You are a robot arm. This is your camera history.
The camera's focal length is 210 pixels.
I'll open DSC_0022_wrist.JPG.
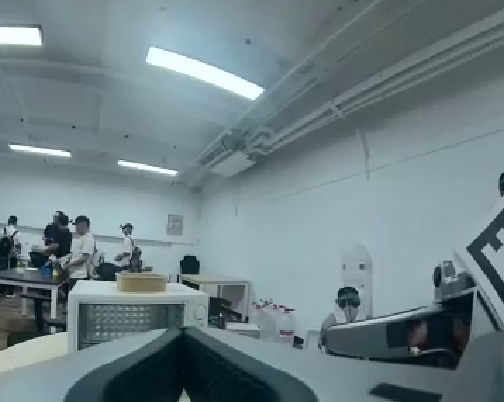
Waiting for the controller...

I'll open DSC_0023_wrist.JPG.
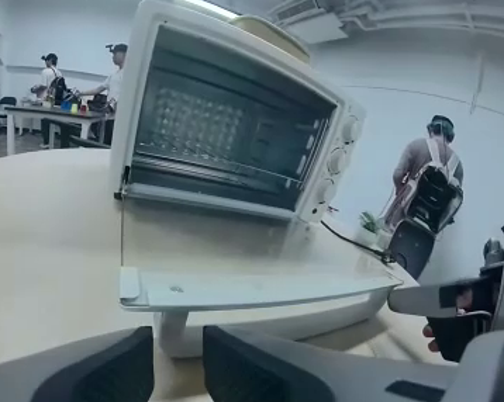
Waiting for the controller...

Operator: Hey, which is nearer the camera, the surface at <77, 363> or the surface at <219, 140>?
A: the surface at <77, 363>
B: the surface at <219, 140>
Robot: A
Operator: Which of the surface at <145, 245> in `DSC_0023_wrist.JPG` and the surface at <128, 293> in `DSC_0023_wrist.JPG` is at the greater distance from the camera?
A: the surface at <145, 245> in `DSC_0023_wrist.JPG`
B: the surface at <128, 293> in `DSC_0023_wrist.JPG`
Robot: A
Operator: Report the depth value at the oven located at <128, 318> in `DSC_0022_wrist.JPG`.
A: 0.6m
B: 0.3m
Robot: A
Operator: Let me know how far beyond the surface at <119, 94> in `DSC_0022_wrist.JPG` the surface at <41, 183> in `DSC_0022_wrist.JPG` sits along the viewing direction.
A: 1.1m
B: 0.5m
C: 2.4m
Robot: B
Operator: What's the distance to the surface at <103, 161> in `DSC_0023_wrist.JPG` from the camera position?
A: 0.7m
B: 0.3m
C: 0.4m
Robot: C
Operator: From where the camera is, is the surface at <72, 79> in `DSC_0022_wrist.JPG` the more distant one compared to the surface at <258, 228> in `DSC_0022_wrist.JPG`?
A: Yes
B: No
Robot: B
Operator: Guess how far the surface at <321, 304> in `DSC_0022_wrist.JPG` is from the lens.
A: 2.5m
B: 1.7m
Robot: A
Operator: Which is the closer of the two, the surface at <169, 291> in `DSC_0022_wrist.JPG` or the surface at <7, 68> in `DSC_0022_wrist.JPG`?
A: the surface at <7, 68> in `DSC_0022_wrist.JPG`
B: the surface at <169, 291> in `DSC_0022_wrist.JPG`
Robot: B
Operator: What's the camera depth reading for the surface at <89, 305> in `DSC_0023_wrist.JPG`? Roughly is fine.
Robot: 0.1m
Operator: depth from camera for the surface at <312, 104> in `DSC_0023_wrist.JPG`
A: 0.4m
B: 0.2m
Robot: A
